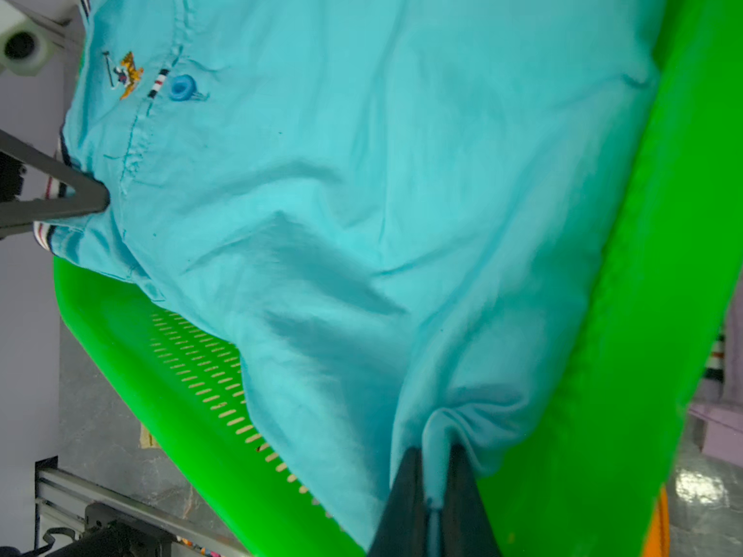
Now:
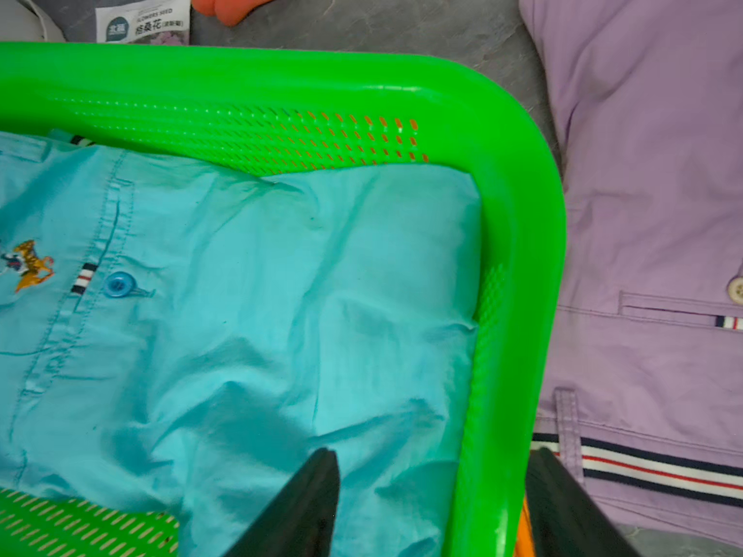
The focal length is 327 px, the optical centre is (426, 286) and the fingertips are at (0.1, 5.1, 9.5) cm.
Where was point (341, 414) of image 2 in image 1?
[414, 236]
